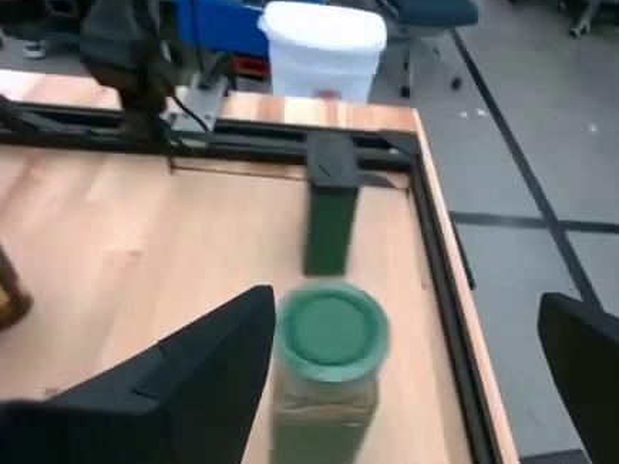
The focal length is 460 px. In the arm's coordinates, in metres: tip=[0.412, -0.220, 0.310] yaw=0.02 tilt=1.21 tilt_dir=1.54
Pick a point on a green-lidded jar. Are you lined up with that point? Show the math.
Green-lidded jar: pixel (326, 356)
Spot straight below the gripper: below the picture
Gap right in the picture ≈ -0.016 m
Gap up in the picture ≈ 0.022 m
Picture right, in the arm's axes = (cos(yaw), sin(yaw)) = (cos(0.02), sin(0.02)) = (1.000, 0.020)
Picture up, in the arm's axes = (-sin(yaw), cos(yaw)) = (-0.020, 1.000)
Move = gap right × picture right + gap up × picture up = -0.016 × (1.000, 0.020) + 0.022 × (-0.020, 1.000) = (-0.016, 0.022) m
New position = tip + move = (0.412, -0.220) + (-0.016, 0.022) = (0.396, -0.198) m
Length of the move = √((-0.016)² + 0.022²) = 0.027 m
Lined up (within 0.02 m)? 0.027 ≥ 0.02, so no
